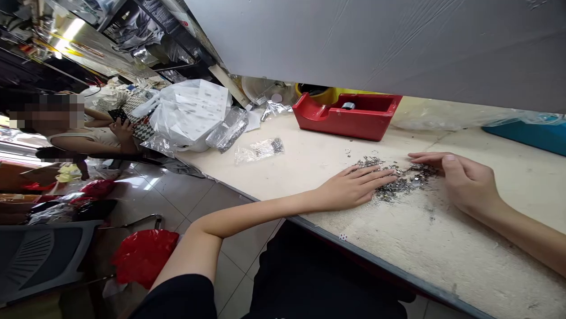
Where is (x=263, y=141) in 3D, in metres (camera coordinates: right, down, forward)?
(-0.060, -0.070, 0.430)

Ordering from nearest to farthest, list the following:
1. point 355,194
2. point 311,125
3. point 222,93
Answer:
1. point 355,194
2. point 311,125
3. point 222,93

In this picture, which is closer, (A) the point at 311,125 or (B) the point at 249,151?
(A) the point at 311,125

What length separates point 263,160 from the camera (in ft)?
1.304

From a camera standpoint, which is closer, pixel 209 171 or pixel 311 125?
pixel 311 125

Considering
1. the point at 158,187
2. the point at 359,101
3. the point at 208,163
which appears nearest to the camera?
the point at 359,101

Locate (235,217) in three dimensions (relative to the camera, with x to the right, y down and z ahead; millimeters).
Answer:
(-86, 138, 257)

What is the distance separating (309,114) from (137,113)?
447 mm

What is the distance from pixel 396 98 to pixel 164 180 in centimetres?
234.0

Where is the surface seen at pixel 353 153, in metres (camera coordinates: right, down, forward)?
(0.162, -0.019, 0.324)

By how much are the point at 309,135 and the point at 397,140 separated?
0.201 m

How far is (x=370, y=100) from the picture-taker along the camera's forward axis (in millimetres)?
265

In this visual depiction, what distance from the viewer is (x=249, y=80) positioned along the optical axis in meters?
0.436

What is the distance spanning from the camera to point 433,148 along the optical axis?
0.898 ft

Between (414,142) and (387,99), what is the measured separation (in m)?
0.136

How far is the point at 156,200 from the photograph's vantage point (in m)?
1.682

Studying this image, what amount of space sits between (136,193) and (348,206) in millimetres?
2749

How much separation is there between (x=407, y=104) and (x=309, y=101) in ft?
0.710

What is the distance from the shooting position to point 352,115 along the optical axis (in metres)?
0.269

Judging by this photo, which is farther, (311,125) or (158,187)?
(158,187)

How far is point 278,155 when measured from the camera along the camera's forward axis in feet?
1.280

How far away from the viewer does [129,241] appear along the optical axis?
1.187 m

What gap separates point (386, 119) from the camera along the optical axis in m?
0.242
